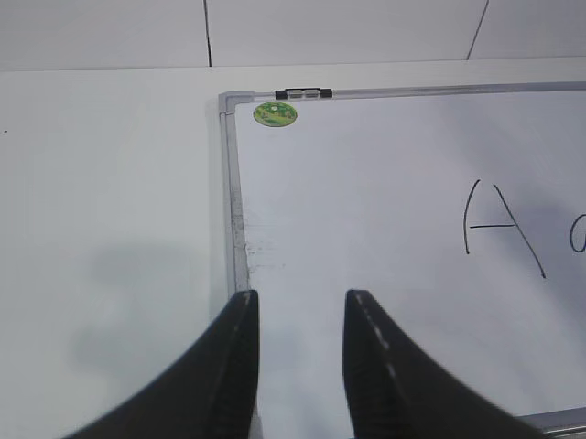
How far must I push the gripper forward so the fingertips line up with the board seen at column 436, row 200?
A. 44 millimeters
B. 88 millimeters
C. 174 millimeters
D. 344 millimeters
D
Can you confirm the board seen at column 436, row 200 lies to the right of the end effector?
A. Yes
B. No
A
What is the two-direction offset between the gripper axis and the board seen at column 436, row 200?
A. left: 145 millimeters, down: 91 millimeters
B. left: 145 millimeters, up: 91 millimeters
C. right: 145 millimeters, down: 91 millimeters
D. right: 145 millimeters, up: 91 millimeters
C
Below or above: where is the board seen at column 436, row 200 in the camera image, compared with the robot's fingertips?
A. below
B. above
B
